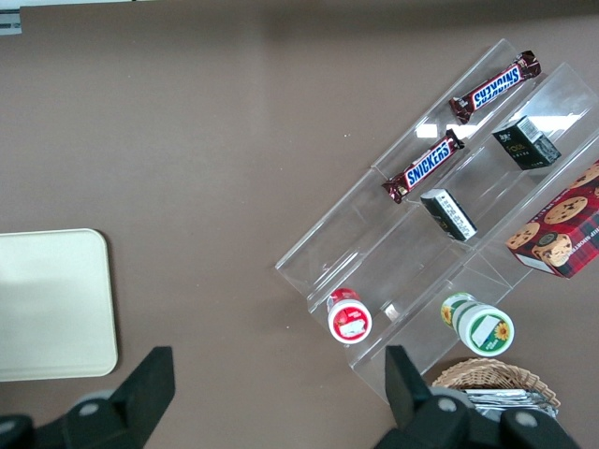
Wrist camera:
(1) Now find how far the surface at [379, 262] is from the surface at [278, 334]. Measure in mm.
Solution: ~207mm
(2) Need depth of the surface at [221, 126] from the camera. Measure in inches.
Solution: ~23.4in
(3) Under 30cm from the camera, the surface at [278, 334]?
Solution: no
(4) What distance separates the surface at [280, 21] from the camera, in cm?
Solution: ~58.4cm
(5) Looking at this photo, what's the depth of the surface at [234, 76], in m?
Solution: ~0.590m
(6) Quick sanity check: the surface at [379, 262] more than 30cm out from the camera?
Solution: yes
